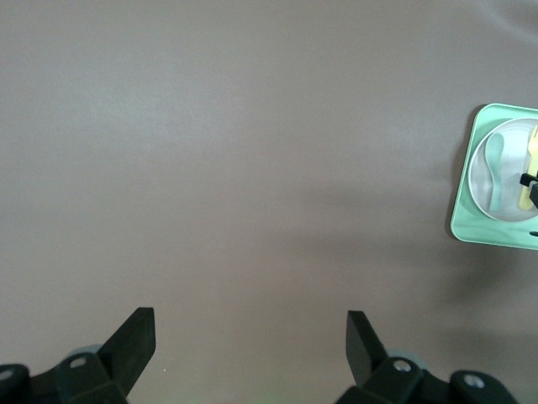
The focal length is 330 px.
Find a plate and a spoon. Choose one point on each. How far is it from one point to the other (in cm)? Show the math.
Plate: pixel (516, 130), depth: about 60.9 cm
Spoon: pixel (496, 142), depth: about 61.2 cm
Difference in the image plane: about 4.3 cm
Depth difference = 61.2 - 60.9 = 0.3 cm
Distance = sqrt(difference in the image plane^2 + depth difference^2) = sqrt(4.3^2 + 0.3^2) = 4.3 cm
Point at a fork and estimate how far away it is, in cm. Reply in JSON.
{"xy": [525, 204], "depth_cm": 63.1}
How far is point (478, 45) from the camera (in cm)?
59.1
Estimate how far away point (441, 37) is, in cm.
58.6
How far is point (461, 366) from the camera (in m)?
0.694
